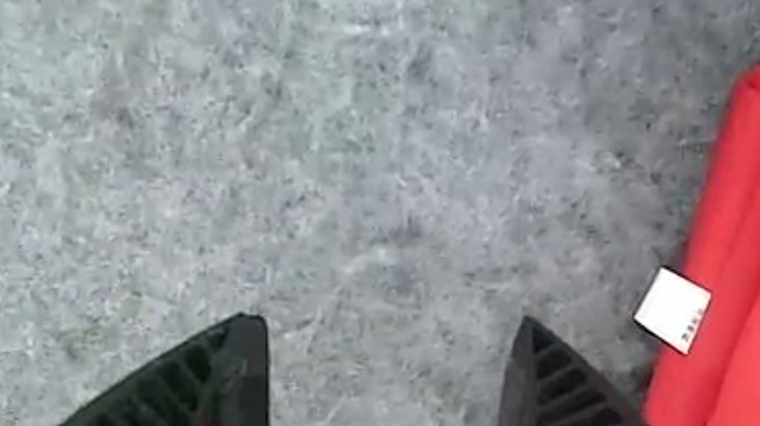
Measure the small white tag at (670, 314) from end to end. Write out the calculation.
Actual span ≈ 1.5 cm
Endpoints: (657, 339), (689, 281)
Span in pixels = √((689 - 657)² + (339 - 281)²) = 66 px
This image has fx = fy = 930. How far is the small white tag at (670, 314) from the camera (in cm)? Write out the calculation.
Depth = focal length · actual span / span in pixels = 930 · 1.5 / 66 = 21.1 cm
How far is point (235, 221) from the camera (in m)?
0.225
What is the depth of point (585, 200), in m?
0.228
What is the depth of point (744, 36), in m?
0.216
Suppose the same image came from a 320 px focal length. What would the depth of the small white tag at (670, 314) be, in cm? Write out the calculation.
Depth = focal length · actual span / span in pixels = 320 · 1.5 / 66 = 7.3 cm
